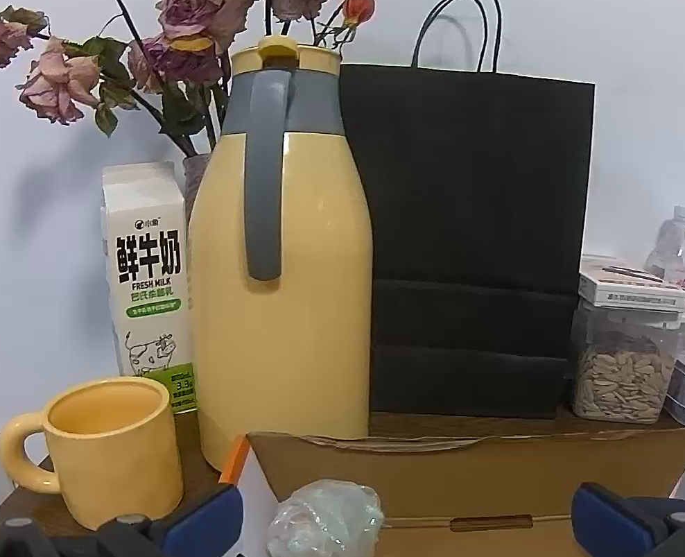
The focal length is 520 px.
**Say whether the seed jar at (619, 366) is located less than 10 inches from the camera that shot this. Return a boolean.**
False

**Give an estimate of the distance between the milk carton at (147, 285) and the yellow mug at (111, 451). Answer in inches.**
Approximately 7.1 inches

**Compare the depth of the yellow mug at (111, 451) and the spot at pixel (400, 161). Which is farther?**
The spot at pixel (400, 161)

